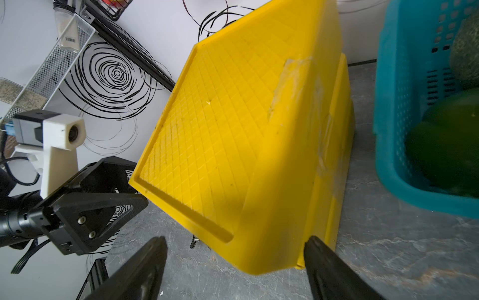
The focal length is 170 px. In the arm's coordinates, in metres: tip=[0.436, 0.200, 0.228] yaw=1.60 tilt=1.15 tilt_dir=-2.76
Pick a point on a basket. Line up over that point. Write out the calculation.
Basket: pixel (415, 78)
Going straight down, the gripper lands at: (235, 244)
Offset right in the image ≈ 0.181 m
Offset up in the image ≈ 0.209 m
Image right, in the arm's axes = (cos(yaw), sin(yaw)) = (cos(1.60), sin(1.60)) = (-0.029, 1.000)
Image up, in the arm's axes = (-sin(yaw), cos(yaw)) = (-1.000, -0.029)
Move = offset right × image right + offset up × image up = 0.181 × (-0.029, 1.000) + 0.209 × (-1.000, -0.029) = (-0.214, 0.175) m
Target = tip + move = (0.436, 0.200) + (-0.214, 0.175) = (0.222, 0.375) m
Length of the move = √((-0.214)² + 0.175²) = 0.276 m
Lined up already (within 0.02 m)? 0.276 ≥ 0.02, so no
